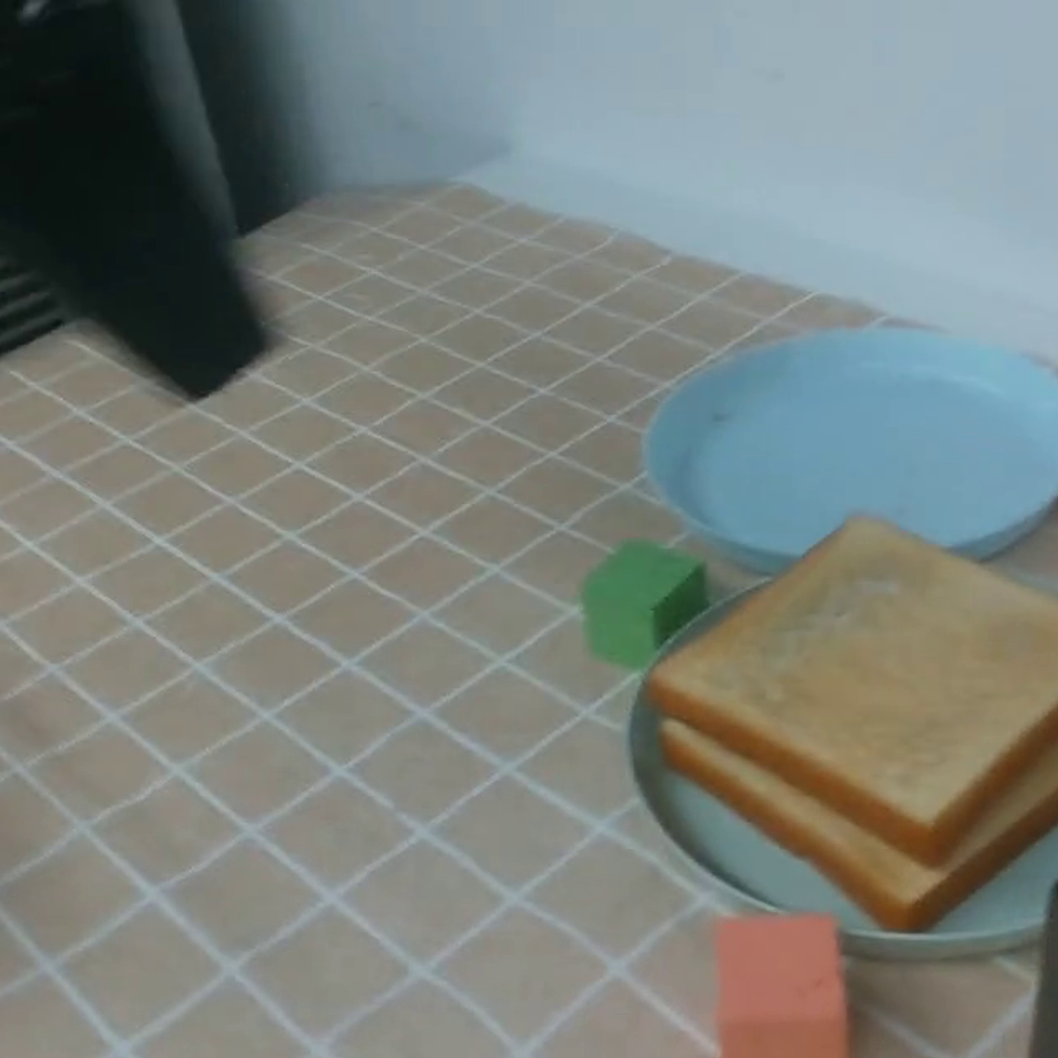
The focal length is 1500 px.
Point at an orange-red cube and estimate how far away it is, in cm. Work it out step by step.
Location: (781, 967)
Edges: (716, 1008), (846, 1005)
Size in pixels = sqrt((846 - 716)^2 + (1008 - 1005)^2) = 130 px
Actual size: about 3.4 cm
Depth = focal length * actual size / size in pixels = 1500 * 3.4 / 130 = 39.2 cm
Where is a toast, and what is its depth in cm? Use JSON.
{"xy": [892, 677], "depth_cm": 48.4}
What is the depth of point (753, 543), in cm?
60.2
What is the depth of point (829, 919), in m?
0.425
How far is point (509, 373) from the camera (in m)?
0.774
